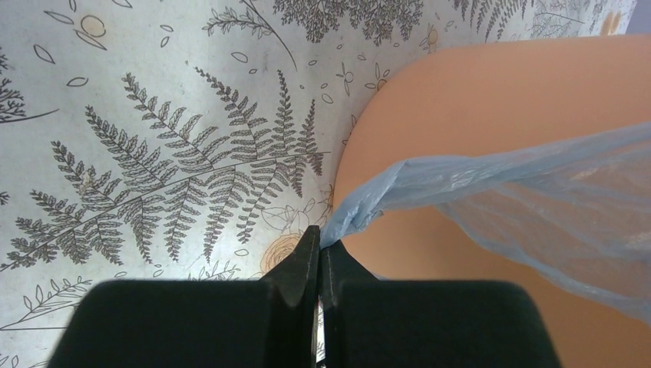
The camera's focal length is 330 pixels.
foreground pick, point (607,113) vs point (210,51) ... Point (607,113)
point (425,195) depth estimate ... 0.139 metres
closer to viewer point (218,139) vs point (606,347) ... Point (606,347)
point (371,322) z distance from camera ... 0.032 metres
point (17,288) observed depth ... 0.132 metres
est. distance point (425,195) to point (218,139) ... 0.103 metres
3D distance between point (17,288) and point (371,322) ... 0.166 metres
